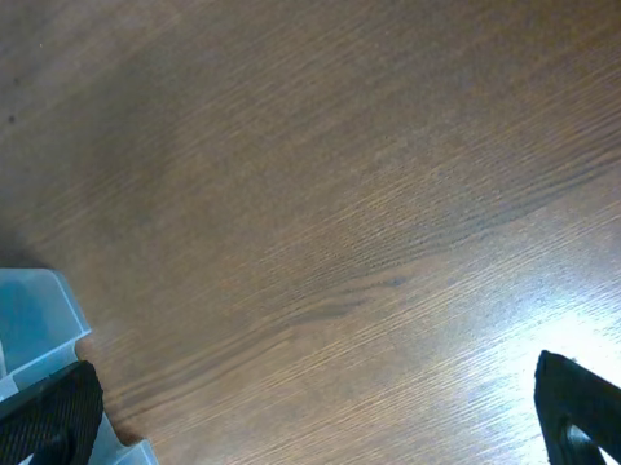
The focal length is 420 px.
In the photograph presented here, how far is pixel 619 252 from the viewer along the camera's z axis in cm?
31.5

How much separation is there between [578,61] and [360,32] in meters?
0.164

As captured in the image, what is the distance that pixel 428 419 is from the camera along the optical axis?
329mm

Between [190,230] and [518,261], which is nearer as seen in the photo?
[518,261]

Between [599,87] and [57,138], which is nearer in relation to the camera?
[599,87]

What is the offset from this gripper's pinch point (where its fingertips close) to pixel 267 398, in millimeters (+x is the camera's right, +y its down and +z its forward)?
(-33, 101, 246)

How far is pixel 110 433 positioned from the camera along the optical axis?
0.350 m

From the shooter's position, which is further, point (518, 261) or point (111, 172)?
point (111, 172)

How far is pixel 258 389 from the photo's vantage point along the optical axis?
1.121 feet

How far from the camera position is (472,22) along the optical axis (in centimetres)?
32.2

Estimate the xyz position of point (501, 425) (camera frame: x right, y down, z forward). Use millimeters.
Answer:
(146, 148, 324)

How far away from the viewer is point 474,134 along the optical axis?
12.73 inches

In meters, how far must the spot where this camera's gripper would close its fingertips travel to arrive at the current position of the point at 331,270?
0.241

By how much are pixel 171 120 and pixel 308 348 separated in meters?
0.219

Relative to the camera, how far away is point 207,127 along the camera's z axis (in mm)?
343

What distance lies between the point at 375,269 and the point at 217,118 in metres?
0.177

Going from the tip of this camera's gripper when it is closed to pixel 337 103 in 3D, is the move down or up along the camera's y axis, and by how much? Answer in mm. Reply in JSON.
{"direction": "up", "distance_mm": 136}

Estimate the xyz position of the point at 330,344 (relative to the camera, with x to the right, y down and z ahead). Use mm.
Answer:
(16, 89, 336)

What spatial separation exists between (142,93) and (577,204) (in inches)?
13.99

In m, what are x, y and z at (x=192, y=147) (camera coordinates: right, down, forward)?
(-0.098, -0.070, 0.344)

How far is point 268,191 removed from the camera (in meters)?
0.339

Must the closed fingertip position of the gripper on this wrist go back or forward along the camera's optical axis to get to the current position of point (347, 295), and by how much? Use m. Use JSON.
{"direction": "forward", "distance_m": 0.239}

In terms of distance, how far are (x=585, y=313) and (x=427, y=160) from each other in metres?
0.164

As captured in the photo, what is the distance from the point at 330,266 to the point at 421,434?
14.9 cm

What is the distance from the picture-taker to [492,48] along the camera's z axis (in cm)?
32.1
